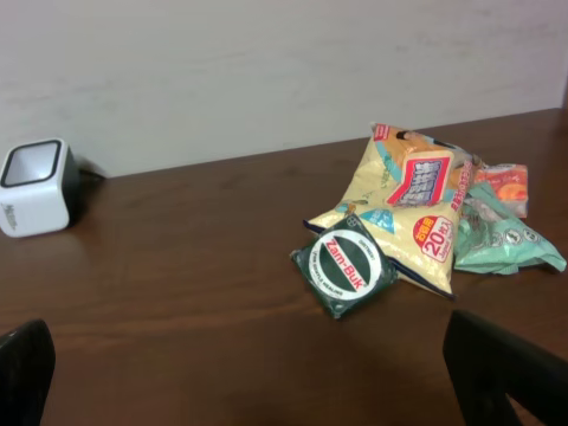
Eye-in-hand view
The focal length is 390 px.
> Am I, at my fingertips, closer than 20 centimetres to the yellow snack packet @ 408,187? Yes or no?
no
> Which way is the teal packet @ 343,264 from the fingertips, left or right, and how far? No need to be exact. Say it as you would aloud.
right eight centimetres
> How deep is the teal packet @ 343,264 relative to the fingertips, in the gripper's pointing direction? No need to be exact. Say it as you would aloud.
nineteen centimetres
